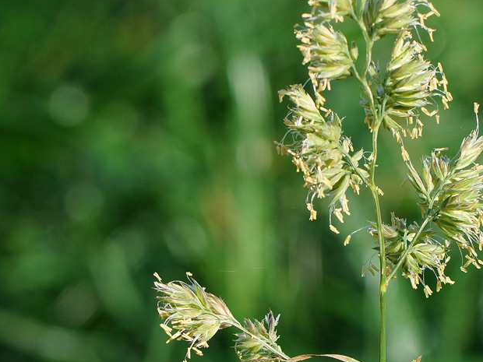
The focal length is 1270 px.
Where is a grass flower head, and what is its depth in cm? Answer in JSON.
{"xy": [192, 313], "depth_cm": 19.4}
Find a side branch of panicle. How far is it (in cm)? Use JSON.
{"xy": [322, 152], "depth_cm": 18.6}
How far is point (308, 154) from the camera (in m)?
0.186
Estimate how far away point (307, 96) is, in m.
0.187
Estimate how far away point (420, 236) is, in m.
0.198
